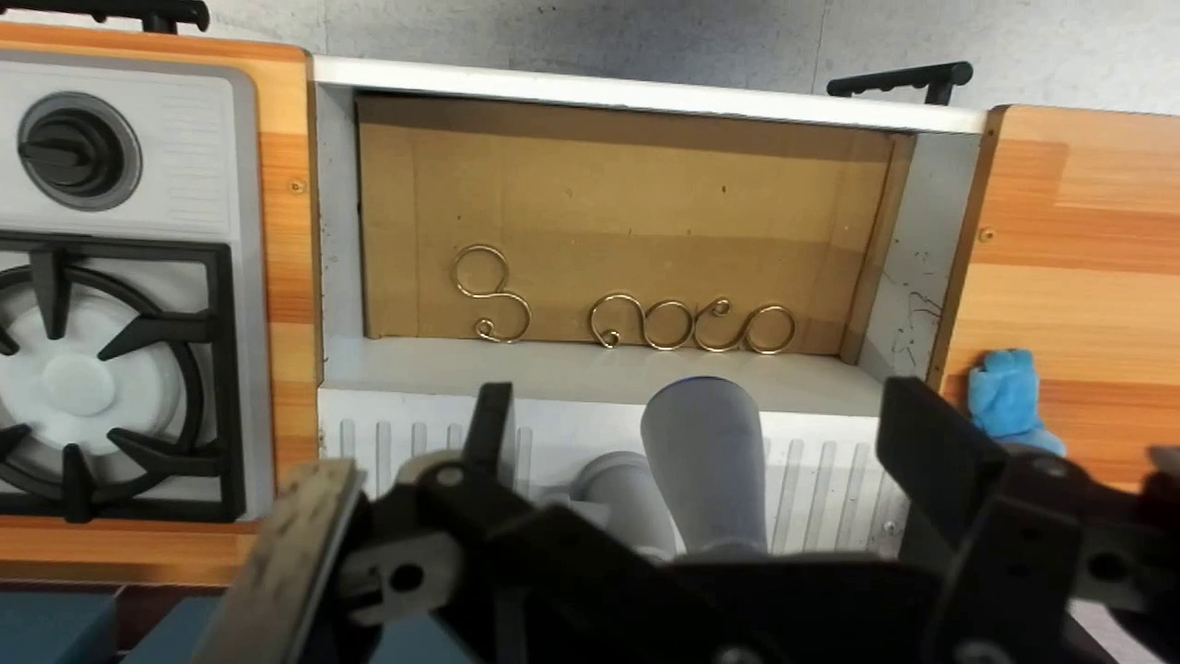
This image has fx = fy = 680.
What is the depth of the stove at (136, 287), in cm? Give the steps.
Actual span ~ 22.5 cm
Endpoints: (136, 61), (136, 518)
Span in pixels = 518 - 61 = 457 px
Distance = focal length * actual span / span in pixels = 680 * 22.5 / 457 = 33.5 cm
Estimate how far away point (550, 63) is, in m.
0.866
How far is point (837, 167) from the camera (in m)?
0.423
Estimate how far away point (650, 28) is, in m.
0.858
